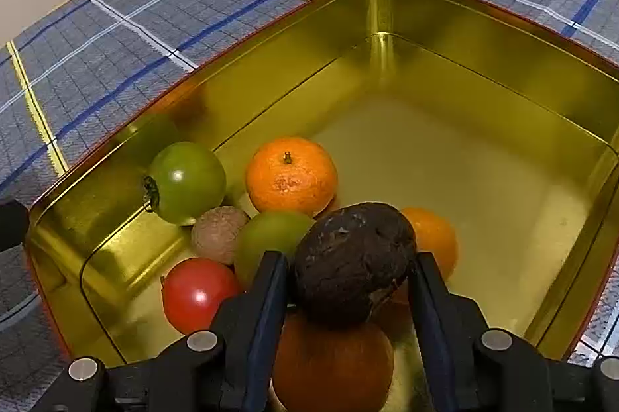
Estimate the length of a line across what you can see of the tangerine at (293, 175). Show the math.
Actual size ≈ 3.8 cm
Opposite edges: (245, 170), (337, 180)
Apparent size = √((337 − 245)² + (180 − 170)²) = 93 px
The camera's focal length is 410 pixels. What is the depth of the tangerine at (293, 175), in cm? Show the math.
Distance from the camera = focal length × actual size / apparent size = 410 × 3.8 / 93 = 16.8 cm
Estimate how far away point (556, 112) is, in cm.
20.1
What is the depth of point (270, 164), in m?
0.16
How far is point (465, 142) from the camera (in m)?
0.20
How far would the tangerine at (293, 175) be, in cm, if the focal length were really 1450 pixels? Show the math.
Distance from the camera = focal length × actual size / apparent size = 1450 × 3.8 / 93 = 59.2 cm
